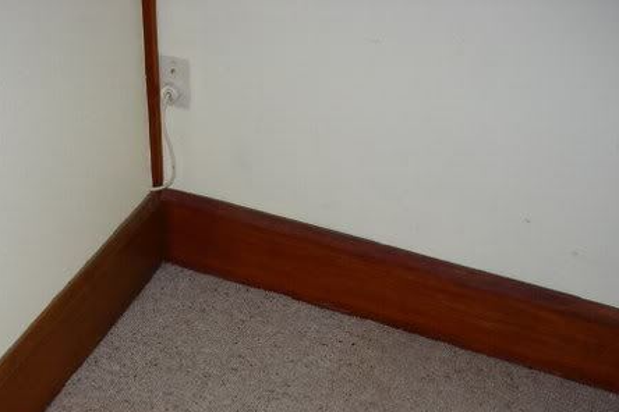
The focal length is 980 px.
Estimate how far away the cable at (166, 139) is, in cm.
210.9
